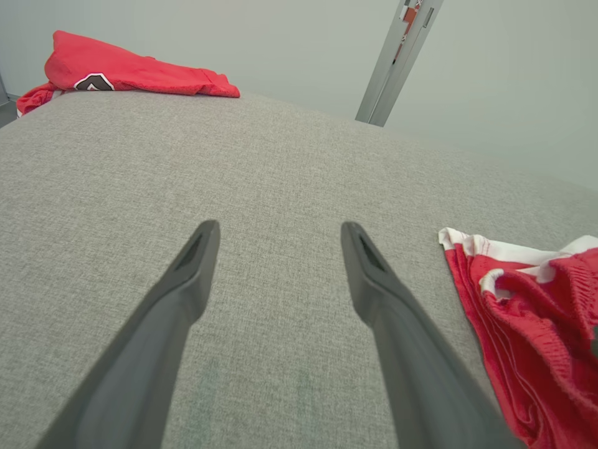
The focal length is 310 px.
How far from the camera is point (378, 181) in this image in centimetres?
30.3

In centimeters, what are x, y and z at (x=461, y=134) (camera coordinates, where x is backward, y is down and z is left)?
(-74.0, -21.2, -37.8)

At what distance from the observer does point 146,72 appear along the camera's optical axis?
35.7cm

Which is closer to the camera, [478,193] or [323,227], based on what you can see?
[323,227]

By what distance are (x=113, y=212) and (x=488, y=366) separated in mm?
257

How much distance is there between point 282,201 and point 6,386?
0.195 m

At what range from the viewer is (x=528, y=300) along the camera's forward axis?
20.8 centimetres

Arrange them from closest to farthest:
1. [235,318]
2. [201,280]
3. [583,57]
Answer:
1. [201,280]
2. [235,318]
3. [583,57]

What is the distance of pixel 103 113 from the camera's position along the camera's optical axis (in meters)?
0.290

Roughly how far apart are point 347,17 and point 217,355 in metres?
0.672

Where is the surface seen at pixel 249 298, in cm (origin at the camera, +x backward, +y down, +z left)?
(-18.2, 4.4, 3.0)

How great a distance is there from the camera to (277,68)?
67.5 cm

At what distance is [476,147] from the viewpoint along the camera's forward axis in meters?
0.756

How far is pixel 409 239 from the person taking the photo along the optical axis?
0.250m

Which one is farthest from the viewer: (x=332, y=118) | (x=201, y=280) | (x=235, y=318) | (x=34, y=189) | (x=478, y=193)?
(x=332, y=118)

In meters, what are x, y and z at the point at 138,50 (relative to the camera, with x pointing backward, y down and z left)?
(-0.662, -0.410, 0.376)

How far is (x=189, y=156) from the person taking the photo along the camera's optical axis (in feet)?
0.857

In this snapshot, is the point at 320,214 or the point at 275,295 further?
the point at 320,214

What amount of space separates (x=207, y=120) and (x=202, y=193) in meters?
0.123

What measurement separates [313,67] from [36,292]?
0.668m

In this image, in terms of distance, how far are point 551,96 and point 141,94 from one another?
31.55 inches

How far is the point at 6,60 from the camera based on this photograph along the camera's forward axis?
2.262 ft

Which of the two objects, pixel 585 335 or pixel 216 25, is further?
pixel 216 25
